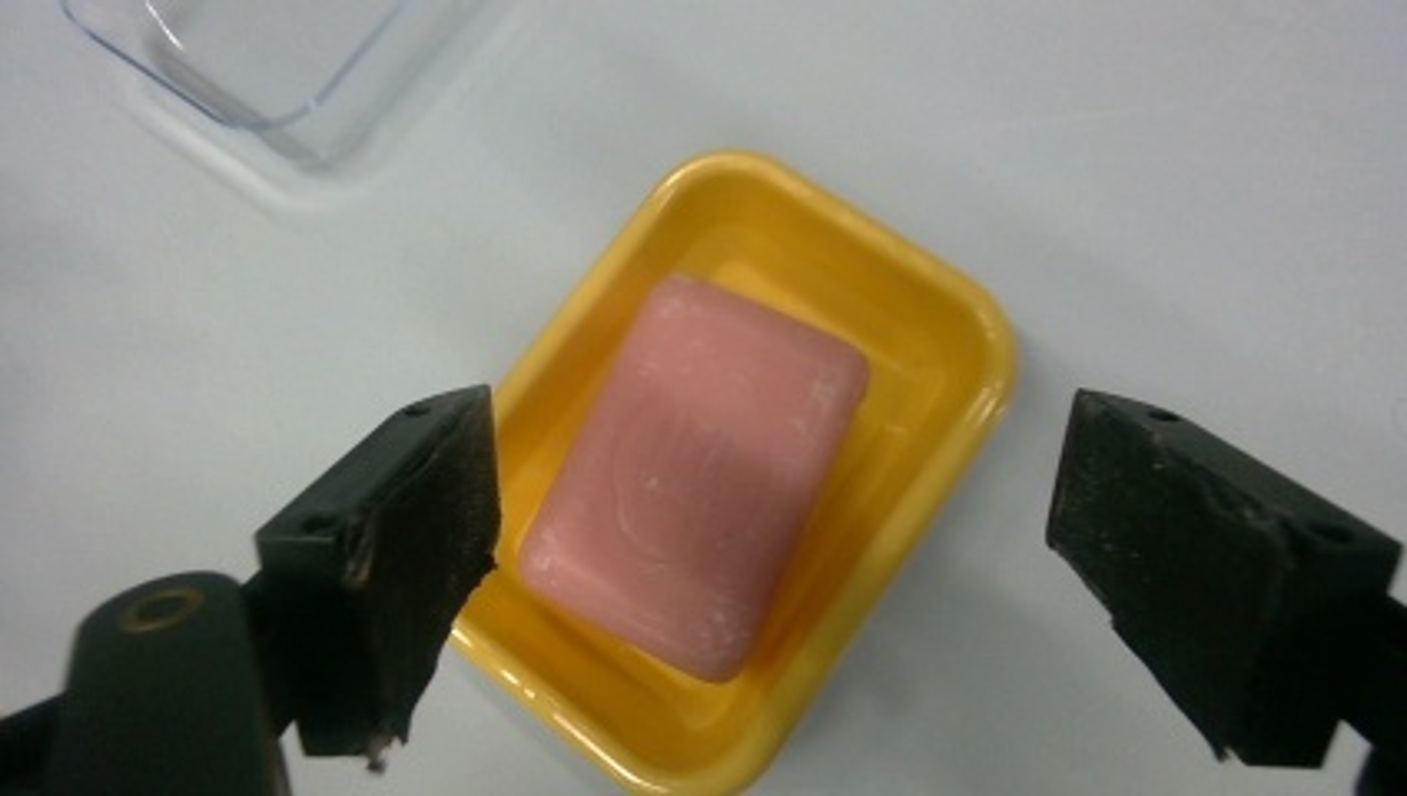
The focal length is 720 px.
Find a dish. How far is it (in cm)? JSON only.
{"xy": [735, 223], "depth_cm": 18.0}
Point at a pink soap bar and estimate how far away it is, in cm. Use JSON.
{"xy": [675, 505], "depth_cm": 14.6}
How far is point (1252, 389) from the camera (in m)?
0.186
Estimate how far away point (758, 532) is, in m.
0.144
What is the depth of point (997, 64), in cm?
21.1
